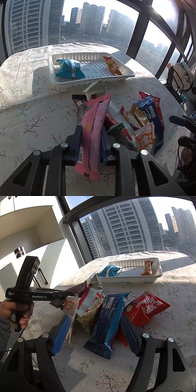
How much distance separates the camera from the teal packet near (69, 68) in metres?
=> It's roughly 0.244 m from the lens.
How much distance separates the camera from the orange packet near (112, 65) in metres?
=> It's roughly 0.336 m from the lens.
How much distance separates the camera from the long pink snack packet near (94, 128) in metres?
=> It's roughly 0.103 m from the lens.
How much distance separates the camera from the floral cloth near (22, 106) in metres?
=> It's roughly 0.161 m from the lens.
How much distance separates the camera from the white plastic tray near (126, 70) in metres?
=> It's roughly 0.336 m from the lens.
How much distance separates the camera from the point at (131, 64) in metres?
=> It's roughly 0.469 m from the lens.
